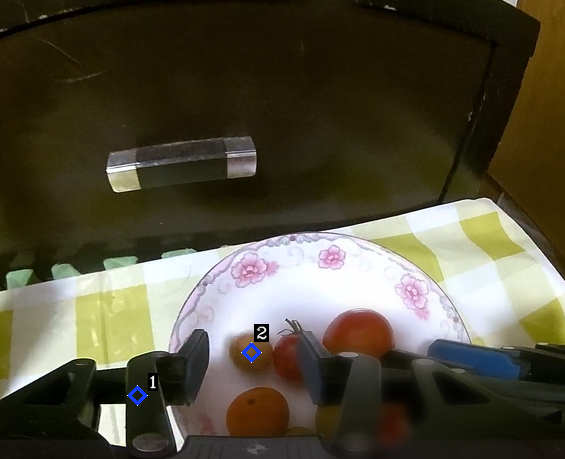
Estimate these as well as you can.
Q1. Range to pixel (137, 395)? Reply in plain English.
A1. I'd estimate 0.075 m.

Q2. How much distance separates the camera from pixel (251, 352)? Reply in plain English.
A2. Close to 0.197 m.

